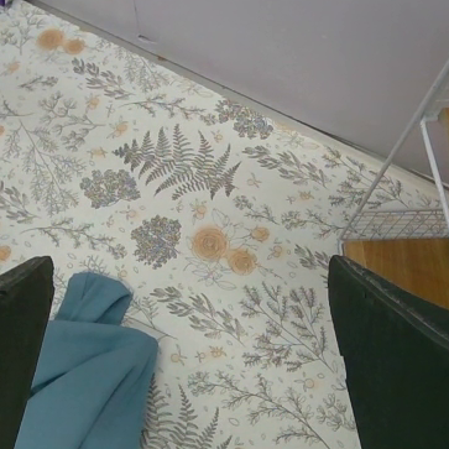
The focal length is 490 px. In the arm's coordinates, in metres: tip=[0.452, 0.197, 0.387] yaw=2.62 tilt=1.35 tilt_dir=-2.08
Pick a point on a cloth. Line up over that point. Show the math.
Cloth: pixel (76, 447)
Going straight down, the gripper lands at: (220, 397)
Offset right in the image ≈ -0.122 m
Offset up in the image ≈ -0.046 m
Image right, in the arm's axes = (cos(yaw), sin(yaw)) = (cos(2.62), sin(2.62)) = (-0.867, 0.498)
Image up, in the arm's axes = (-sin(yaw), cos(yaw)) = (-0.498, -0.867)
Move = offset right × image right + offset up × image up = -0.122 × (-0.867, 0.498) + (-0.046) × (-0.498, -0.867) = (0.129, -0.021) m
Goal = tip + move = (0.452, 0.197) + (0.129, -0.021) = (0.581, 0.176) m
Length of the move = √(0.129² + (-0.021)²) = 0.131 m
Lined up to begin with (within 0.02 m)? 0.131 ≥ 0.02, so no
